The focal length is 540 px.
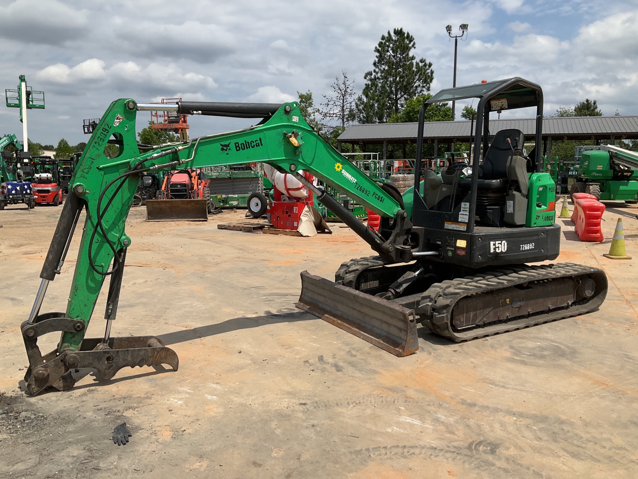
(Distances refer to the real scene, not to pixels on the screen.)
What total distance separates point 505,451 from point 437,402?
0.88 metres

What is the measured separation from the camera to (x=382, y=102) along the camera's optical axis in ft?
169

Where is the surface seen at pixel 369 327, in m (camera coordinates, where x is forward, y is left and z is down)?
(6.46, -0.60, 1.06)

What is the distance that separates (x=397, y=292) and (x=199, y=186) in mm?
18046

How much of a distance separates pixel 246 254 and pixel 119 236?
7629 millimetres

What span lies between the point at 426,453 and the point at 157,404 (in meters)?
2.32

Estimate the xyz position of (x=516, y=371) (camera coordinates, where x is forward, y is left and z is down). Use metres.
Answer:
(5.51, -2.03, 1.36)

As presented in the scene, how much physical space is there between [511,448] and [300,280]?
6137 millimetres

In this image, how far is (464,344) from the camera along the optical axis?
633 centimetres

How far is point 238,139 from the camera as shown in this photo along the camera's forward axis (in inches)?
219

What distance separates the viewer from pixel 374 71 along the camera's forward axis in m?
52.9

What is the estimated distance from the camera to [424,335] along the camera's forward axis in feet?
21.7

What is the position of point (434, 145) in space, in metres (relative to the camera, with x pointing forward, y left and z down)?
(40.09, -8.64, -7.03)

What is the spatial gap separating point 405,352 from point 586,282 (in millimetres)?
3505

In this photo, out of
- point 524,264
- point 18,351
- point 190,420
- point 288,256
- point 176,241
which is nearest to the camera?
point 190,420

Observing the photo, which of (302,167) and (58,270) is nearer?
(58,270)

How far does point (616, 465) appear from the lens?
3.77 m

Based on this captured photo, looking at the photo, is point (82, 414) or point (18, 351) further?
point (18, 351)

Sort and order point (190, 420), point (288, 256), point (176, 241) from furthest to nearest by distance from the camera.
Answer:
point (176, 241)
point (288, 256)
point (190, 420)

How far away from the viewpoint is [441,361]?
18.9 feet

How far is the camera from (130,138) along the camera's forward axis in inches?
201

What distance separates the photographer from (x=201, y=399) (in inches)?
189

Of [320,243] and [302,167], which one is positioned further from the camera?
[320,243]
